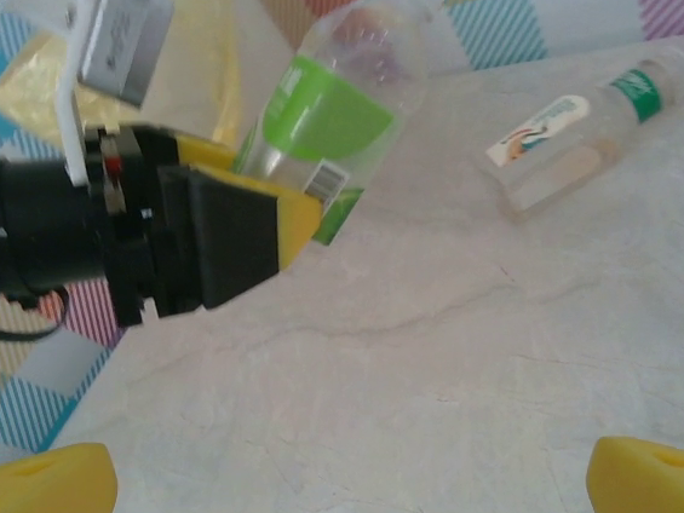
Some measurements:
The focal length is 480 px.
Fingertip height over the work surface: 0.24m
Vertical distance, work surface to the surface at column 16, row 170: 0.29m
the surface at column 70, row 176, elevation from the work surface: 0.28m
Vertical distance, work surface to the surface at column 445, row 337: 0.00m
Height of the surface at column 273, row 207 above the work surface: 0.22m
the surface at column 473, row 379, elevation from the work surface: 0.00m
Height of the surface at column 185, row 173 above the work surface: 0.25m
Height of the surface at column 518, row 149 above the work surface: 0.06m
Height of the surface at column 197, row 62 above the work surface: 0.22m
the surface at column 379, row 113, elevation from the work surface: 0.20m
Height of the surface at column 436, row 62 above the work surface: 0.02m
